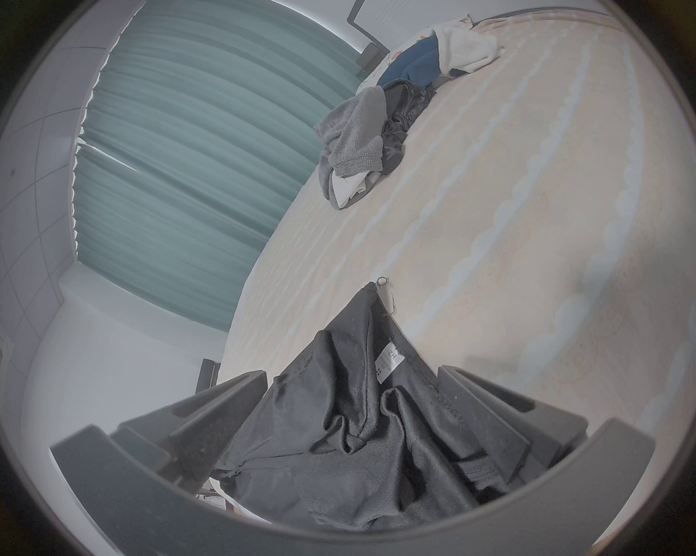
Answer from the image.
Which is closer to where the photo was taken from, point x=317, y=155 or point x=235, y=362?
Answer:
point x=235, y=362
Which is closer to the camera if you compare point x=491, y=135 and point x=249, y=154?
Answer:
point x=491, y=135
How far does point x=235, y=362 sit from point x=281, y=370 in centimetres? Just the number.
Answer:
50.8
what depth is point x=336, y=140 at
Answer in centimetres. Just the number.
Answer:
29.5
